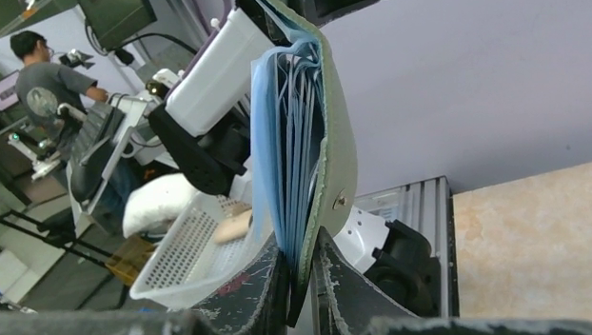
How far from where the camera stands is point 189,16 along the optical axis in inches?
28.30

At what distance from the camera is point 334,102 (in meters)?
0.137

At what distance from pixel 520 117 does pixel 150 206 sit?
2.249m

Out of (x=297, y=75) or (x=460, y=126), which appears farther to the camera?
(x=460, y=126)

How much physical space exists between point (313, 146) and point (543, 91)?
0.652m

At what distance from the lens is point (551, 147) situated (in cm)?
68.9

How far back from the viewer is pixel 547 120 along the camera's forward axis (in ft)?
2.180

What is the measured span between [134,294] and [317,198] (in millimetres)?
759

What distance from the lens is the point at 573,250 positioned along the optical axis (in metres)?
0.524

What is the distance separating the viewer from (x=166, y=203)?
8.047 feet

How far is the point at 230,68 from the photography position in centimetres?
39.4

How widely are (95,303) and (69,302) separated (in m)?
0.387

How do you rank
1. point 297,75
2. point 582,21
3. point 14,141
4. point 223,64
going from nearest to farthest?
1. point 297,75
2. point 223,64
3. point 582,21
4. point 14,141

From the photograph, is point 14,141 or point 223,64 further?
point 14,141

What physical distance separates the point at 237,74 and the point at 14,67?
3677 millimetres

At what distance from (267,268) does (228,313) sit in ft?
0.089

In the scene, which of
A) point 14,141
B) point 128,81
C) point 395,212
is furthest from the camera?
point 128,81

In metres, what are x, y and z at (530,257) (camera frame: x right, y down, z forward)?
(0.325, 0.125, 0.550)

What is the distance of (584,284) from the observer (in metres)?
0.481

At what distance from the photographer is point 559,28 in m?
0.584

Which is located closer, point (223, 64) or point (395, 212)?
point (223, 64)

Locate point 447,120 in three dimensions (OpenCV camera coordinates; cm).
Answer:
(26.9, -8.3, 71.9)

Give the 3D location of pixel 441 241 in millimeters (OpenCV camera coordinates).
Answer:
(236, 120, 656)
